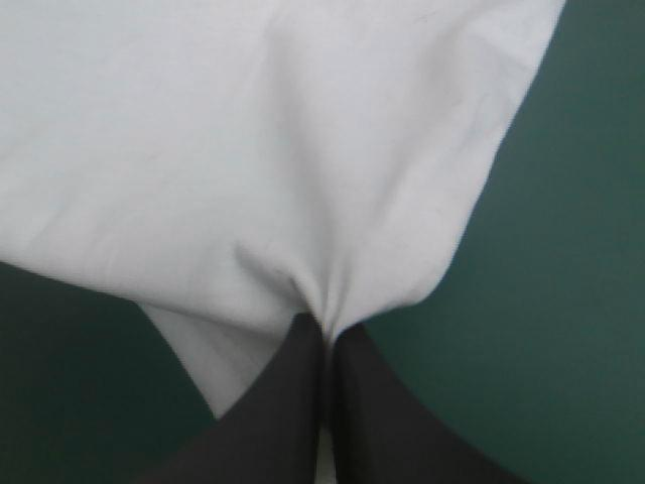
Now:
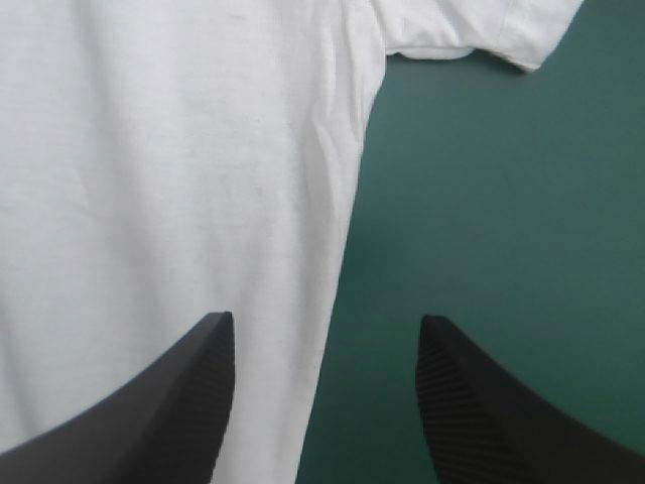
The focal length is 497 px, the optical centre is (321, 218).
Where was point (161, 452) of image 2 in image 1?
on the gripper
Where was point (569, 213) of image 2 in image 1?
out of view
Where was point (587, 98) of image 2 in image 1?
out of view
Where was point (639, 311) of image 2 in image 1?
out of view
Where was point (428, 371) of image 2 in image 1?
on the gripper
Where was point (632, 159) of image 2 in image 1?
out of view
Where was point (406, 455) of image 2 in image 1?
out of view
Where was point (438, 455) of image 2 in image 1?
on the gripper
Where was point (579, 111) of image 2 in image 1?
out of view
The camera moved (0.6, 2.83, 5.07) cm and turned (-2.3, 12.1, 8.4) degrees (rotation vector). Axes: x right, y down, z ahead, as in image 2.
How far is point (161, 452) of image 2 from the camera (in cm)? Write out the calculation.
Same point in image 1: it moves with the camera, so can't triangulate
Depth ~ 7.2 cm
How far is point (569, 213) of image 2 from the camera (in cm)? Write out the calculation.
Same point in image 1: out of view, so can't triangulate
Depth ~ 20.8 cm
